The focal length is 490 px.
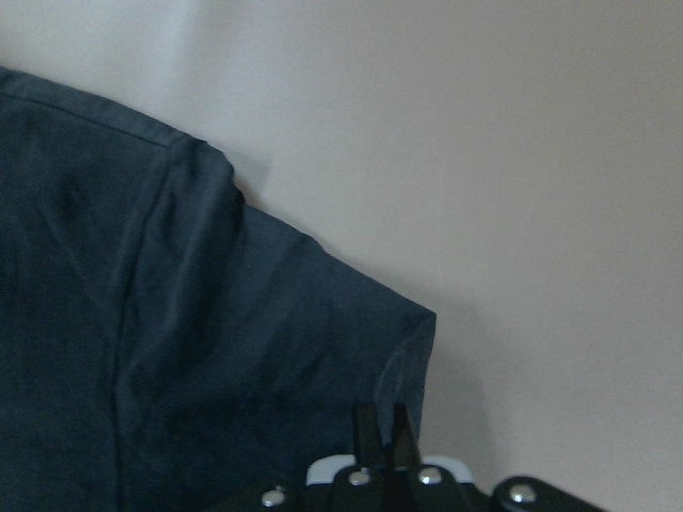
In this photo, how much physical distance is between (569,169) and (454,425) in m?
0.129

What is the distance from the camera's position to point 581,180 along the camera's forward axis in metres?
0.228

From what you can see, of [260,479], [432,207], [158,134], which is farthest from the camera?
[158,134]

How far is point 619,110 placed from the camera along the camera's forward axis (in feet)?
0.778

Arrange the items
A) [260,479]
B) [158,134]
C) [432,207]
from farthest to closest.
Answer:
[158,134]
[432,207]
[260,479]

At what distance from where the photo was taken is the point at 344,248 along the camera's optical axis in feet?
0.773

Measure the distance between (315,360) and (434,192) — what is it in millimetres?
98

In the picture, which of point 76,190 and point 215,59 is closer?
point 76,190

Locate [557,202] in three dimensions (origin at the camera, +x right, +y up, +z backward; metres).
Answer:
(0.099, 0.024, -0.226)

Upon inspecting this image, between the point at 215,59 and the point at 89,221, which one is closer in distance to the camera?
the point at 89,221

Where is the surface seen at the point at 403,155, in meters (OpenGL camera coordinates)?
(0.031, 0.050, -0.250)

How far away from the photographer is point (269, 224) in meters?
0.243

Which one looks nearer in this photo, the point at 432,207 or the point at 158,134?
the point at 432,207

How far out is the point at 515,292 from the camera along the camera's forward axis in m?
0.213

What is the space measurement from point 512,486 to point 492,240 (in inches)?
5.36

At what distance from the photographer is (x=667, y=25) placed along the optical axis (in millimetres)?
248

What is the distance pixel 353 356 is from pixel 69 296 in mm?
145

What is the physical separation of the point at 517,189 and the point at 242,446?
17.0cm

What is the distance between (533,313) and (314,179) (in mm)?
123

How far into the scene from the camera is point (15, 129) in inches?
10.90

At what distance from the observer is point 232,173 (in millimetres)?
255

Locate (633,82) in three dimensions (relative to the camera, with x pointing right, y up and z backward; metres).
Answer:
(0.143, 0.084, -0.241)

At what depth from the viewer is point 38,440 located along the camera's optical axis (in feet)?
0.727
